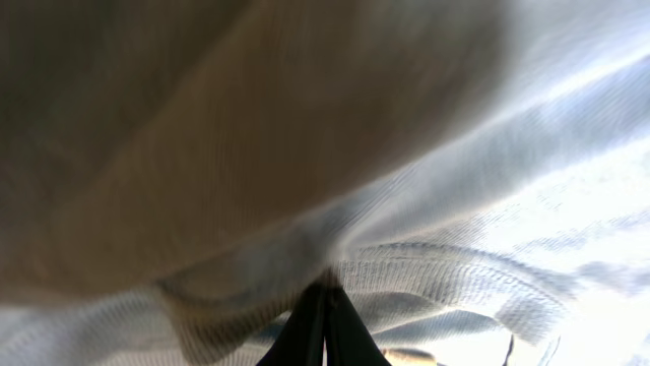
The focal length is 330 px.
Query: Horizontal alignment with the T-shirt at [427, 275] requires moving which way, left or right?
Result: right
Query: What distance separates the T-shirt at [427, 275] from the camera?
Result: approx. 9.3 cm
